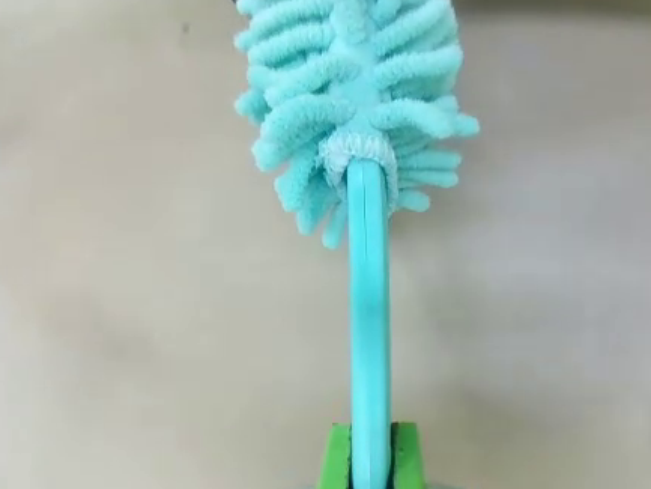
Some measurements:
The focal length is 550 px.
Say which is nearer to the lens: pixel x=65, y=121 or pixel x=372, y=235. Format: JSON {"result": "pixel x=372, y=235"}
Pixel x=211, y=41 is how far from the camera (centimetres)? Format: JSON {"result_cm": 35.6}
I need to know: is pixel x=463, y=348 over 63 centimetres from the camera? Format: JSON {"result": false}
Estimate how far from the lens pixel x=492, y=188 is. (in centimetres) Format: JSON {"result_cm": 27.1}
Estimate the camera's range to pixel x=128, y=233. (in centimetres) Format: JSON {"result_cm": 37.0}
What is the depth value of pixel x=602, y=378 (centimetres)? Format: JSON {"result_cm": 23.8}
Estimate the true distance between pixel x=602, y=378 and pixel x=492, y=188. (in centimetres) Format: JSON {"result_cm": 11.0}
